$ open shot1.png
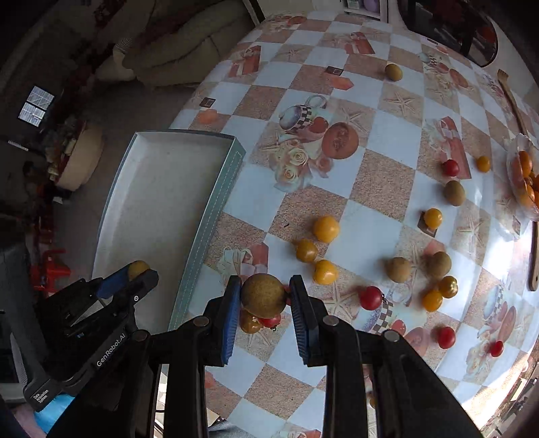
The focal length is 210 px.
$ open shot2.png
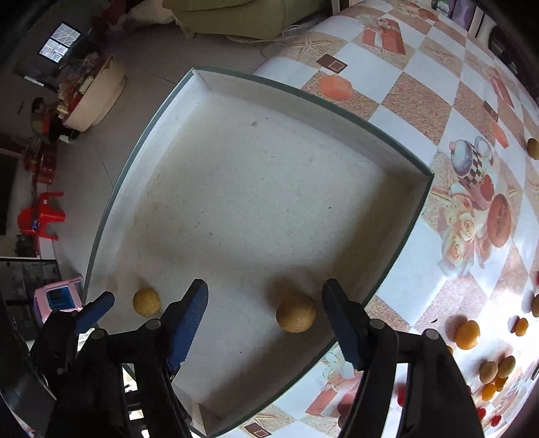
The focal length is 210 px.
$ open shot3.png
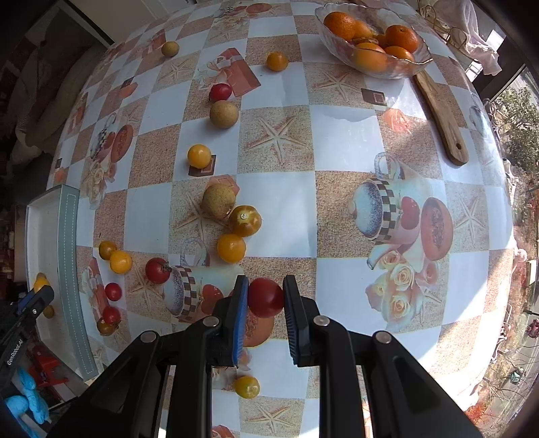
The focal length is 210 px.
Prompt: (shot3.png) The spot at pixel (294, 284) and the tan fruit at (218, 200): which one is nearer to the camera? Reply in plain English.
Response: The spot at pixel (294, 284) is nearer.

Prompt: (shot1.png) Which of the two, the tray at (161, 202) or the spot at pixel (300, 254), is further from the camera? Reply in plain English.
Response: The tray at (161, 202), by depth.

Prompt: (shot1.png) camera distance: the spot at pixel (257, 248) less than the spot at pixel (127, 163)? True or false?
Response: true

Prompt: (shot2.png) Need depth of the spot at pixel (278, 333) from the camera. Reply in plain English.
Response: Maybe 14.0 centimetres.

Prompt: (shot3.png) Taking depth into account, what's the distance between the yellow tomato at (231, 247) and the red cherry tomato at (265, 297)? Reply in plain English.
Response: Best guess: 4.8 centimetres.

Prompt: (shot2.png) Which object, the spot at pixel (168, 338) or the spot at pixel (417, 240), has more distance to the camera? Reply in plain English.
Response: That's the spot at pixel (417, 240).

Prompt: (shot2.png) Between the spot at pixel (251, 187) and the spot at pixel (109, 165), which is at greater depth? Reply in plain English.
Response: The spot at pixel (109, 165), by depth.

